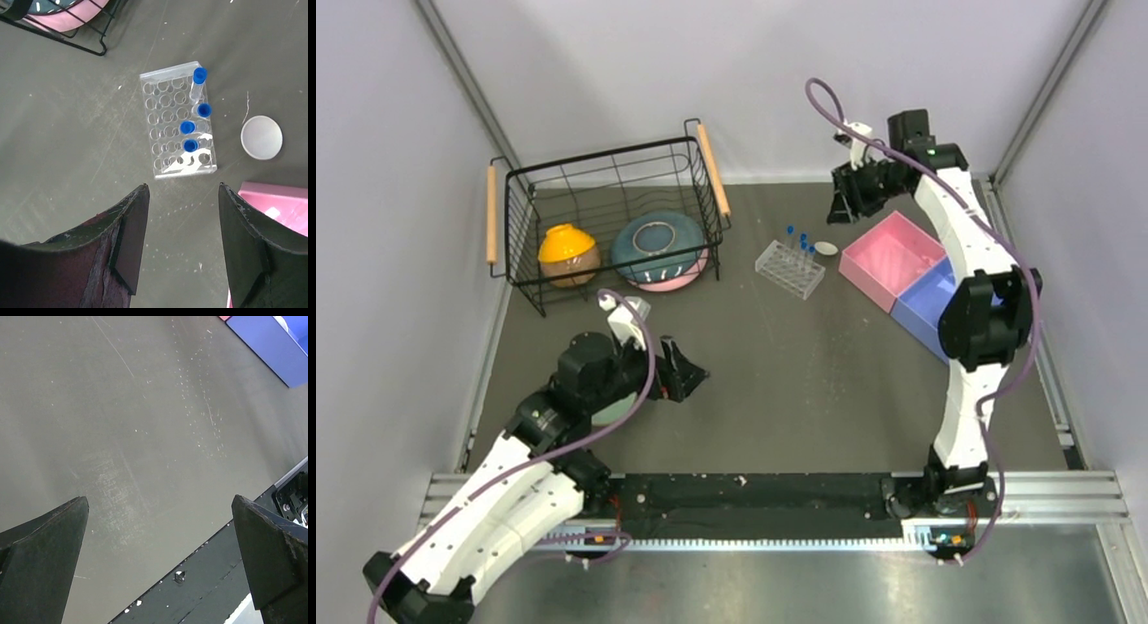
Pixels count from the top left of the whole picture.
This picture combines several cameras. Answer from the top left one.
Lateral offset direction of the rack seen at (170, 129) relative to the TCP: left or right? Left.
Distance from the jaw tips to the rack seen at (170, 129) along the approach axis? 14.2 centimeters.
